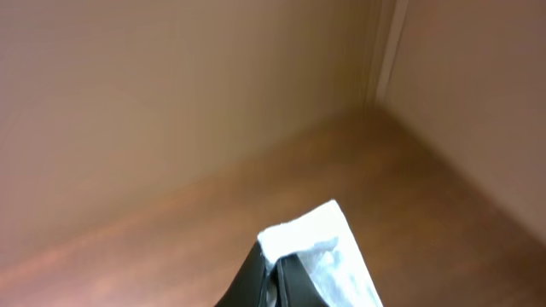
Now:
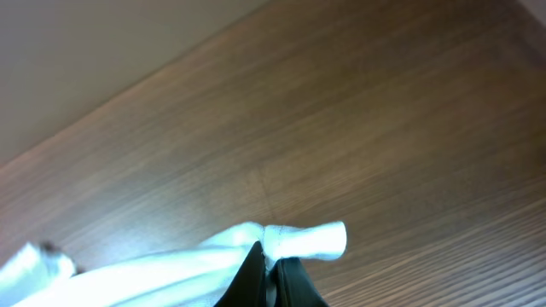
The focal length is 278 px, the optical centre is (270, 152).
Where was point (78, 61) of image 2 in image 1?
[124, 174]
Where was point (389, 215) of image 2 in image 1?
out of view
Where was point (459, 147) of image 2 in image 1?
[423, 255]
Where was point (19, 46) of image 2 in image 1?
[90, 161]
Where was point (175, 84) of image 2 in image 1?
[194, 195]
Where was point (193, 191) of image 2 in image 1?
[198, 289]
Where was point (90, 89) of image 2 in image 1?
[124, 195]
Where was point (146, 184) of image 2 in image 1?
[156, 281]
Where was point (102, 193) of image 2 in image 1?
[112, 289]
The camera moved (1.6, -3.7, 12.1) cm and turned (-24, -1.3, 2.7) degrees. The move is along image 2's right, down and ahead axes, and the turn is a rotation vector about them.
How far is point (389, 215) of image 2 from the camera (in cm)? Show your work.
Same point in image 1: out of view, so can't triangulate
Estimated depth ≈ 40.3 cm
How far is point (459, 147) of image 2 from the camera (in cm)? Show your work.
Same point in image 1: (423, 255)
Lens distortion: small
Corrected for the turn = (423, 255) rotated by (24, 1.3, -2.7) degrees = (424, 128)
Disparity in x = 424 − 459 = -35 px
Pixels from centre = 424 − 270 = 154 px
Depth = (focal length × move right − pixels from centre × move ahead) ÷ disparity = (278 × 1.6 − 154 × 12.1) ÷ (-35) = (444.8 − 1863.4) ÷ (-35) = -1418.6 ÷ (-35) = 40.5 cm
